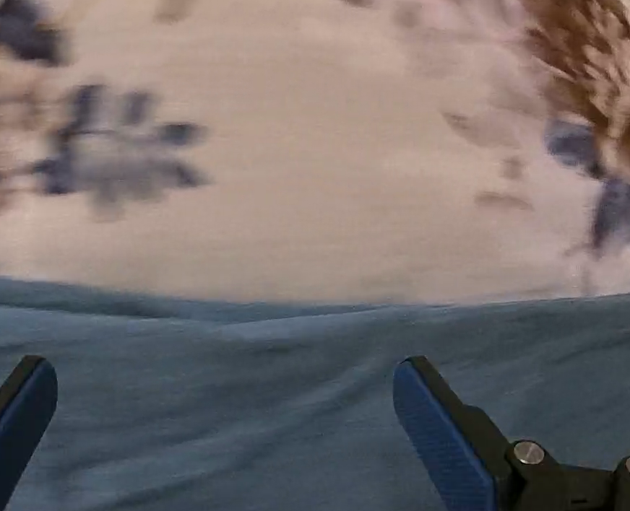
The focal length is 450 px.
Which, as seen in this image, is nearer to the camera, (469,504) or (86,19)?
(469,504)

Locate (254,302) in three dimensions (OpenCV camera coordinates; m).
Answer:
(-0.025, 0.020, 0.187)

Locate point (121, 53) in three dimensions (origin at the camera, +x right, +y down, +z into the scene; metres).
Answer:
(-0.088, -0.095, 0.178)

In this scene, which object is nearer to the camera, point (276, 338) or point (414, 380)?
point (414, 380)

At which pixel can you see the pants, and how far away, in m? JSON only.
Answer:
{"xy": [220, 415], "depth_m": 0.173}

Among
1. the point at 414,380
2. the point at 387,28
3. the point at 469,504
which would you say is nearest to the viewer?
the point at 469,504

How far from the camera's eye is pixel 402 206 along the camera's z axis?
20.3 cm

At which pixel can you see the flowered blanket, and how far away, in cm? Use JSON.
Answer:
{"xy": [256, 105], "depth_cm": 19.1}

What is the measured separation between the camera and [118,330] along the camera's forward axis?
0.168 m

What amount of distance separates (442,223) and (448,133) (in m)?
0.045

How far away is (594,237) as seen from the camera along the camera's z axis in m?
0.228

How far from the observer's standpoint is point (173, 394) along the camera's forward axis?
0.170m

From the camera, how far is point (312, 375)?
0.183 metres

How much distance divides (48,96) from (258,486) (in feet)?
0.662

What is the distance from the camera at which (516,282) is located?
21.5 centimetres

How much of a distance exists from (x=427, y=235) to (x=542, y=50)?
0.491 ft

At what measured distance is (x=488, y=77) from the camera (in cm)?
21.9

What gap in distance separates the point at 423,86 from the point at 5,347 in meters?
0.233

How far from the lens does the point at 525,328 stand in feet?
0.683
